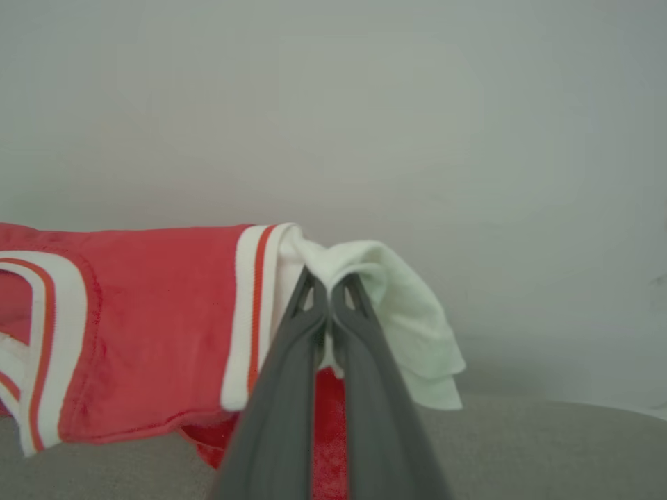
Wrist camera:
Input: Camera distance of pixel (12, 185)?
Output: 13.9 inches
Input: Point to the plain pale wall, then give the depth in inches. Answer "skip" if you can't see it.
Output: (435, 105), 11.2 inches
